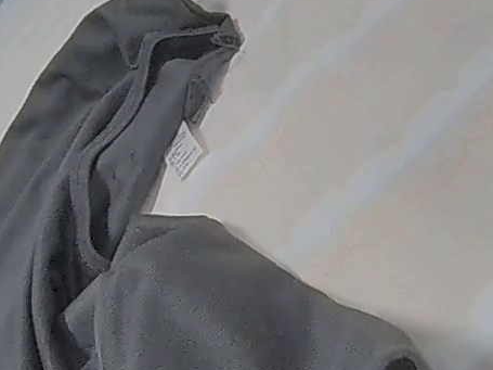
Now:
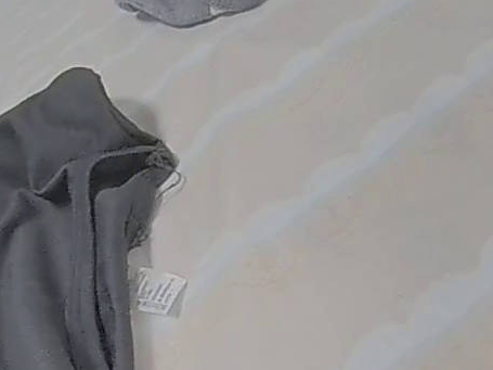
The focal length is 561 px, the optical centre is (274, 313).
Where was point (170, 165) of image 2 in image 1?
[234, 42]
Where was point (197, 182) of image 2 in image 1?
[267, 41]
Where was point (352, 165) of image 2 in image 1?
out of view
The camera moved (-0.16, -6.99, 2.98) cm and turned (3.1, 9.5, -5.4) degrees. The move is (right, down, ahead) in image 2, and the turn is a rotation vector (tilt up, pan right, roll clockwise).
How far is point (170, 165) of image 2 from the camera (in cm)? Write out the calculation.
Match in image 1: (234, 42)
Lens distortion: too large to triangulate
Depth: about 26.7 cm
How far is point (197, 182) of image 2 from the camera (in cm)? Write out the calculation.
Match in image 1: (267, 41)
Lens distortion: too large to triangulate
Depth: about 25.1 cm
